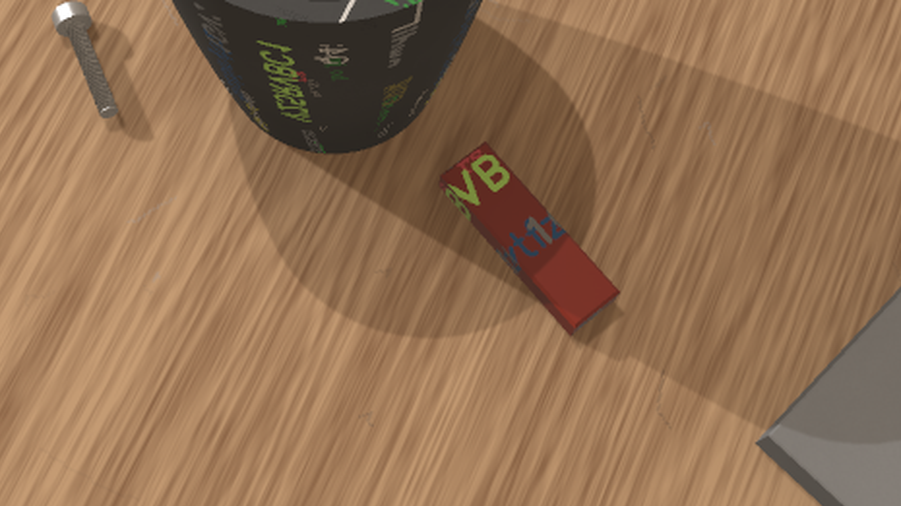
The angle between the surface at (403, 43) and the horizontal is 85 deg.
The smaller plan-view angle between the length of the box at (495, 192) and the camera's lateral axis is 50 deg.
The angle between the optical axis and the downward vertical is 20 deg.
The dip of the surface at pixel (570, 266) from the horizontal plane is 0 deg.
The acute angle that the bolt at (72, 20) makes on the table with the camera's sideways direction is 66 deg.
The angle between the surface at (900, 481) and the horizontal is 0 deg.
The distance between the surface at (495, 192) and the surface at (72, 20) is 118 mm.
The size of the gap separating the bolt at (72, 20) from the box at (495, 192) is 84 mm.
